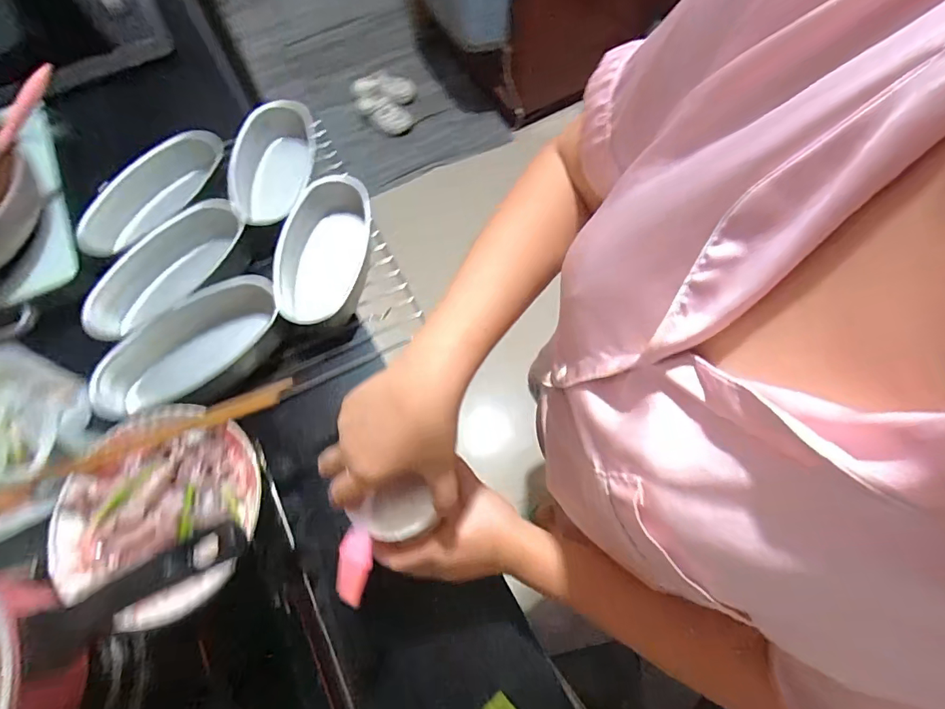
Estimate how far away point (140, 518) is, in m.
0.41
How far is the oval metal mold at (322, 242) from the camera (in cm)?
63.5
